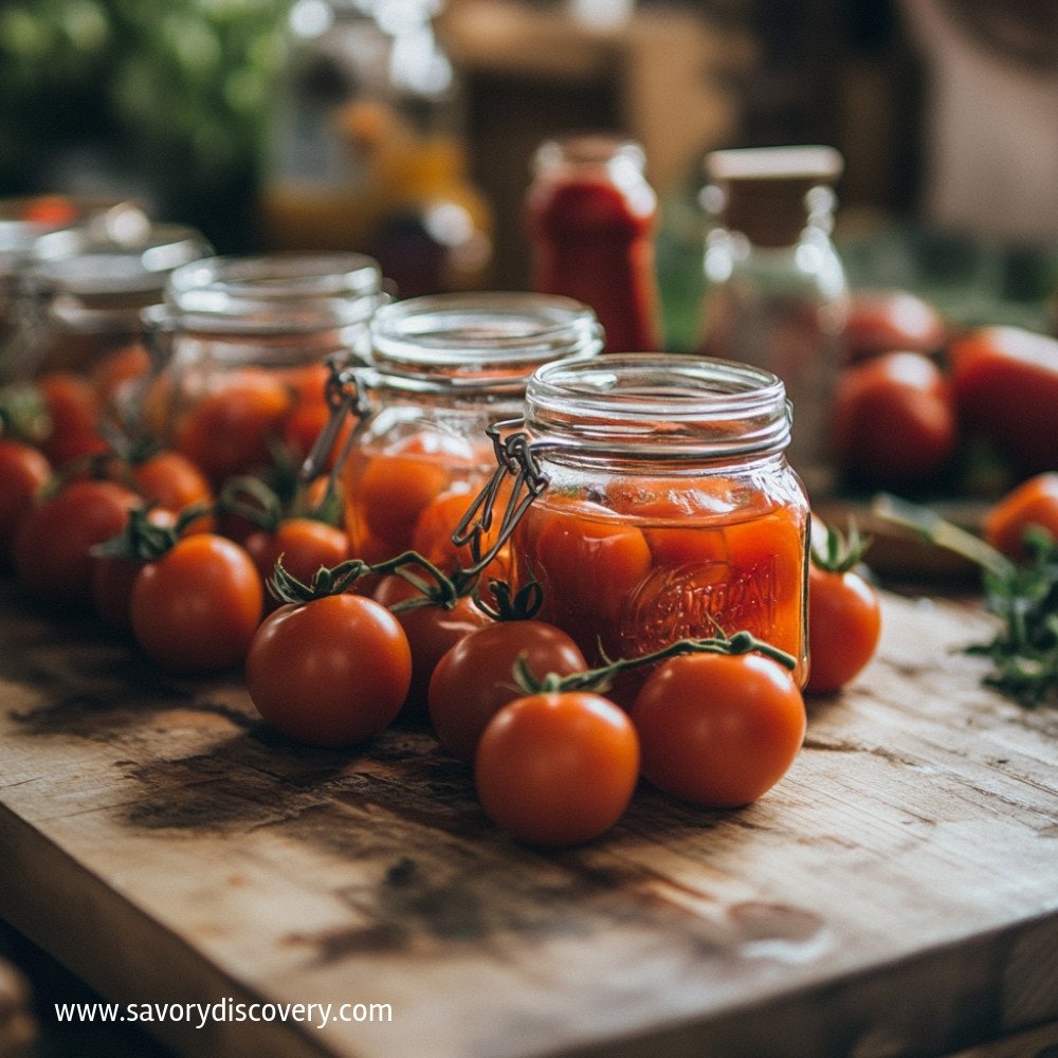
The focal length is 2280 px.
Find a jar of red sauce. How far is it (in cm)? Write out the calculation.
Position in the image: (662, 504)
Edges: (564, 364), (802, 681)
Span in the image = √((802 - 564)² + (681 - 364)²) = 396 px
Physical span ≈ 10.6 cm
Distance = focal length · physical span / span in the image = 2280 · 10.6 / 396 = 61.0 cm
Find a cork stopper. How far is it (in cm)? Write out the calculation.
Position in the image: (773, 189)
Edges: (719, 195), (840, 175)
Span in the image = √((840 - 719)² + (195 - 175)²) = 123 px
Physical span ≈ 4.6 cm
Distance = focal length · physical span / span in the image = 2280 · 4.6 / 123 = 85.3 cm
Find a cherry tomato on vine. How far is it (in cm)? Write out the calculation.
Position in the image: (719, 727)
Edges: (639, 740), (804, 712)
Span in the image = √((804 - 639)² + (740 - 712)²) = 167 px
Physical span ≈ 4.3 cm
Distance = focal length · physical span / span in the image = 2280 · 4.3 / 167 = 58.7 cm
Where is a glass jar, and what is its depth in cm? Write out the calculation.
Position in the image: (780, 283)
Edges: (758, 149), (815, 498)
Span in the image = √((815 - 758)² + (498 - 149)²) = 354 px
Physical span ≈ 13.5 cm
Distance = focal length · physical span / span in the image = 2280 · 13.5 / 354 = 86.9 cm
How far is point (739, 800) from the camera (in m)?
0.591
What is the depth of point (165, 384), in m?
0.821
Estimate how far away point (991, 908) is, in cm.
54.6
